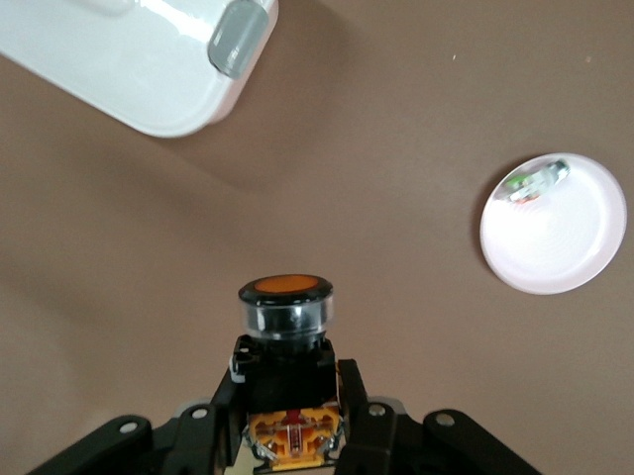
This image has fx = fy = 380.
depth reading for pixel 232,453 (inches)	4.9
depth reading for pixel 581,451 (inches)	22.5
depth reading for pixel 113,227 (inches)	21.1
